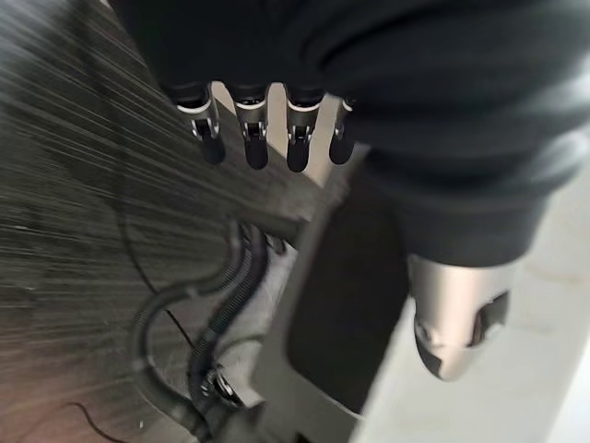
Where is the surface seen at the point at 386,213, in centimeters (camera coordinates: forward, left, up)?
(19.8, -6.0, 1.6)

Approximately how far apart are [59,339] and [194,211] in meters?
0.416

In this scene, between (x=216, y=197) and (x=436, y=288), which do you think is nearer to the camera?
(x=436, y=288)

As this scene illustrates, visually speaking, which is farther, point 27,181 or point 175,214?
point 175,214

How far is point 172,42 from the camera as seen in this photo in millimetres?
66

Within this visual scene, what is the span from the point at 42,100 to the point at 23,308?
0.403 meters

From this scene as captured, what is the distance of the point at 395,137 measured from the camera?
0.062m

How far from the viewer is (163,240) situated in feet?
2.506

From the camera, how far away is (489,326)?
11.3cm

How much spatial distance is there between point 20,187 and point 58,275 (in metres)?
0.183

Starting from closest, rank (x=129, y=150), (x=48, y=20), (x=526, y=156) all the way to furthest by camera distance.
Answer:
(x=526, y=156) → (x=48, y=20) → (x=129, y=150)

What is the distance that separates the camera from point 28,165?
54.4 cm

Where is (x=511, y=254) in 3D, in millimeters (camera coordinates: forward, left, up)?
(89, -65, -5)

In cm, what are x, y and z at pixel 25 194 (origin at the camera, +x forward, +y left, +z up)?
(55.0, 52.4, 8.2)

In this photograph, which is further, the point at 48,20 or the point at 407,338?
the point at 48,20

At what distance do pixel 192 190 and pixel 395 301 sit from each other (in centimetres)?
74.6

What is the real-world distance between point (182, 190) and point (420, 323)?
0.775 meters

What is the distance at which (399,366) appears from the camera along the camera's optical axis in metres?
0.163

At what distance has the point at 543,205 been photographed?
3.04 inches

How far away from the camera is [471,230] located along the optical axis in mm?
69

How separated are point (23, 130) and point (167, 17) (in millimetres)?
687

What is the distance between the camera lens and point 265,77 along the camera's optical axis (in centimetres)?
7.1

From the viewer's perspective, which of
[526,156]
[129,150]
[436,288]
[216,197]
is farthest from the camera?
[216,197]
